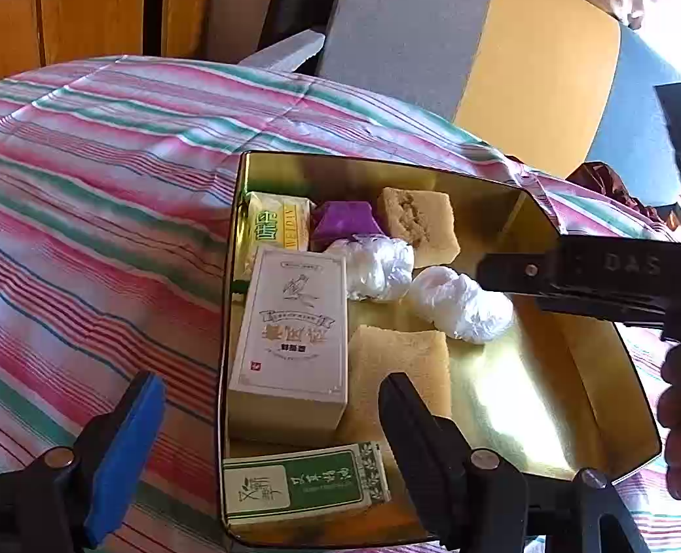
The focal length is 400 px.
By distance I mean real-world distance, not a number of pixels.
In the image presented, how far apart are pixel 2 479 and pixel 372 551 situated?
17.1 centimetres

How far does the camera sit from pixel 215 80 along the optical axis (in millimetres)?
493

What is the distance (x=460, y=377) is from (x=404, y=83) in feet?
2.863

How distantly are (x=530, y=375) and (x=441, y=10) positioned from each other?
0.911 metres

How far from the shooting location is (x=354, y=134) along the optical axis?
18.15 inches

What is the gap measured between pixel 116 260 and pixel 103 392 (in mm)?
107

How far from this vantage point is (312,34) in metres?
0.896

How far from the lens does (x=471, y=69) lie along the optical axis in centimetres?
87.0

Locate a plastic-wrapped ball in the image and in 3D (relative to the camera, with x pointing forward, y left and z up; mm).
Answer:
[374, 265], at (266, -23, 7)

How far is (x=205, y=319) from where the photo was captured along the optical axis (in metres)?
0.240

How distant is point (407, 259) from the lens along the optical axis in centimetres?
28.2

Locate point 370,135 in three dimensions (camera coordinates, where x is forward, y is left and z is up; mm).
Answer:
(468, -41, 169)

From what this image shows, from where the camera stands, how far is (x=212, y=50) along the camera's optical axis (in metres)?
1.219

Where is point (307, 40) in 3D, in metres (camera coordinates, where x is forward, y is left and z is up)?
(0.837, 0.058, 0.558)

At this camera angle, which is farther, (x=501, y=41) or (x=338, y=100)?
(x=501, y=41)

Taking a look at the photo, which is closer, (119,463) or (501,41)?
(119,463)

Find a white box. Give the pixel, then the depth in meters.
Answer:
[289, 337], 0.182 meters

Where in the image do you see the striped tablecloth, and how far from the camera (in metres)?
(44, 206), 0.270 metres

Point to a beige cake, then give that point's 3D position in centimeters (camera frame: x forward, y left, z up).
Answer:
[420,226], at (31.2, -6.4, 3.9)

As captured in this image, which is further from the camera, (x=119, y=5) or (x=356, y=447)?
(x=119, y=5)

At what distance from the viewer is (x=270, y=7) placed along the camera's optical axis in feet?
3.130

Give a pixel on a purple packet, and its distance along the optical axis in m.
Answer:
(345, 222), 0.290 m

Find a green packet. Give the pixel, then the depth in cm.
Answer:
[306,484], 15.4 cm
